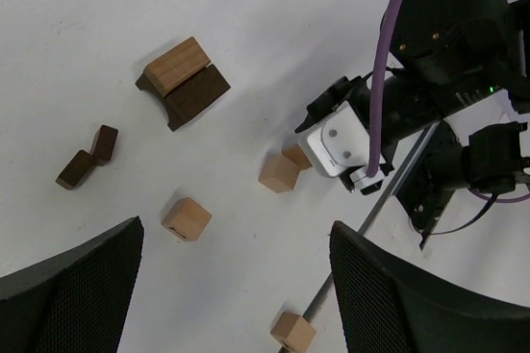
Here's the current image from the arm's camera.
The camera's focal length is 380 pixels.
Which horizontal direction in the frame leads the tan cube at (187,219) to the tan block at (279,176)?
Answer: right
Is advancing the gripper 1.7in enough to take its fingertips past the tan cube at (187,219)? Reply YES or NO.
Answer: NO
